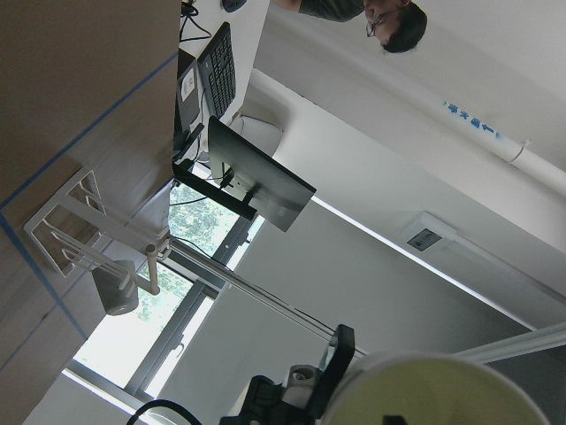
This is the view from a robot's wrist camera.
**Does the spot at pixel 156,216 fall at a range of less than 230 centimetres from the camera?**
Yes

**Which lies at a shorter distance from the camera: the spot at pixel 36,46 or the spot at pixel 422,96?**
The spot at pixel 36,46

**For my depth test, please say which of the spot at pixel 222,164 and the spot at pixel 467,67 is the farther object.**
The spot at pixel 467,67

